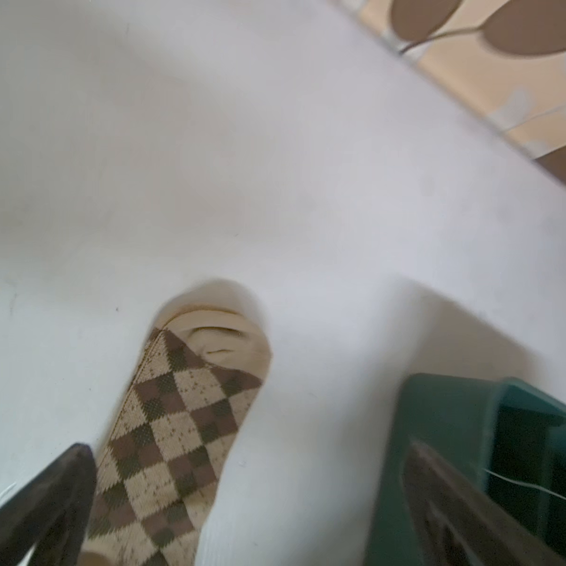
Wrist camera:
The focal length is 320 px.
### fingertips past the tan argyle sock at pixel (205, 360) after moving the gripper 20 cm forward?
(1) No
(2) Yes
(2)

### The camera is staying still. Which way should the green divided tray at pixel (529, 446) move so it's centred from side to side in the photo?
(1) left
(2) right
(1)

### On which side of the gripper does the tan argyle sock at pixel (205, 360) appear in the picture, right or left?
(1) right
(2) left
(2)

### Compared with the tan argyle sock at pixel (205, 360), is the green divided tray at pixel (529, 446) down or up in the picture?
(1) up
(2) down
(2)

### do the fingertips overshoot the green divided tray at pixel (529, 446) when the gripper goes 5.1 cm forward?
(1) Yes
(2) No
(2)

